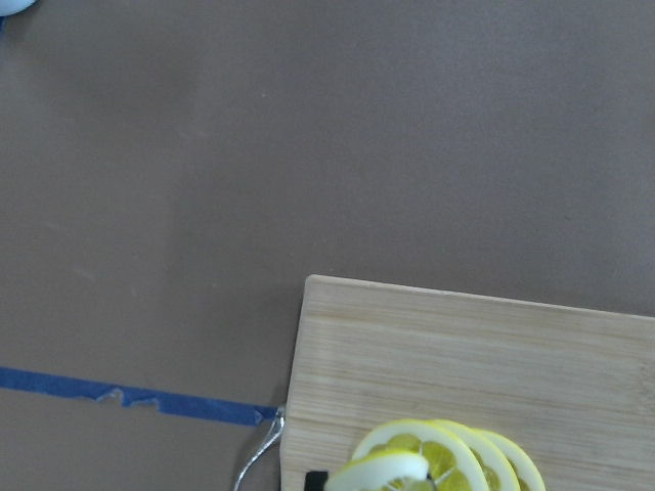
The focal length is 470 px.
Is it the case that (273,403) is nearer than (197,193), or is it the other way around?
(273,403)

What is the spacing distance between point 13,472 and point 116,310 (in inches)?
3.64

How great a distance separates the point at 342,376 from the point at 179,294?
0.10m

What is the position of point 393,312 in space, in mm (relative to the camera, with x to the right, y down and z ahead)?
(30, 32, 222)

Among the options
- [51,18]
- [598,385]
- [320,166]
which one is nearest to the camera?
[598,385]

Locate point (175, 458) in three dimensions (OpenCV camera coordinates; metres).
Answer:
(-0.074, 0.104, 0.230)

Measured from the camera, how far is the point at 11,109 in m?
0.28

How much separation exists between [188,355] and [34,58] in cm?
20.4

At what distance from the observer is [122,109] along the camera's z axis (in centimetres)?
27.2

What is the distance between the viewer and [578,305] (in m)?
0.23

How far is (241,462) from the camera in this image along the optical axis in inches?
8.92

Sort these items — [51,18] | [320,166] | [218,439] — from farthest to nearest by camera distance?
[51,18]
[320,166]
[218,439]

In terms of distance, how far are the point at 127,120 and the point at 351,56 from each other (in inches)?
5.23

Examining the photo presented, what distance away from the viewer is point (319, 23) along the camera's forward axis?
0.900ft

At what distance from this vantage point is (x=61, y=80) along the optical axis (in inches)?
10.98

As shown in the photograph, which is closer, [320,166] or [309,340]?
[309,340]

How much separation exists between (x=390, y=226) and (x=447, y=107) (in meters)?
0.07

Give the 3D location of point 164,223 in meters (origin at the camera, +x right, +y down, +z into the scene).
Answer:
(-0.089, -0.011, 0.256)

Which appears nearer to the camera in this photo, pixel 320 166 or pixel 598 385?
pixel 598 385

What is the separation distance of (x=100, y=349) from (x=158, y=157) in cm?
10.7

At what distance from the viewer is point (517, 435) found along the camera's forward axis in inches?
8.16

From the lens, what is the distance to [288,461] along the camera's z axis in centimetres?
21.1

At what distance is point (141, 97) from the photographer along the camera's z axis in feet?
0.89
